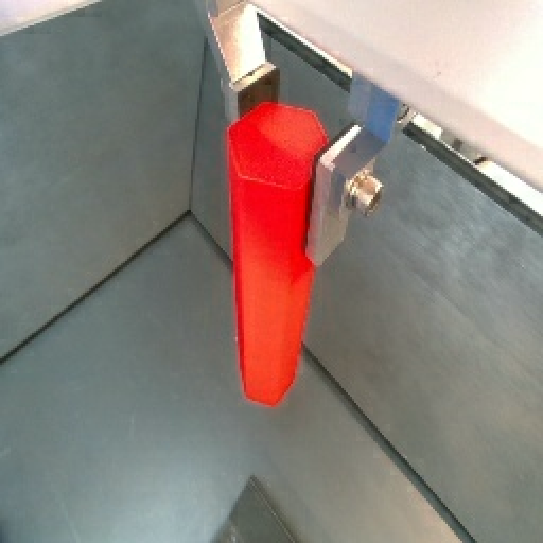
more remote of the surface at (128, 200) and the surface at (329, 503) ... the surface at (128, 200)
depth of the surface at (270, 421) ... 13.6 inches
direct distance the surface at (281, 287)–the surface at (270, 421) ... 9.0 inches
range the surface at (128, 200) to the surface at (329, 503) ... 13.4 inches
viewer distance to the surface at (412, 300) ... 12.9 inches
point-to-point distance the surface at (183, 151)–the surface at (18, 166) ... 7.3 inches
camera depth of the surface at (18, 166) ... 13.5 inches
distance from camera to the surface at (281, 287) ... 5.8 inches
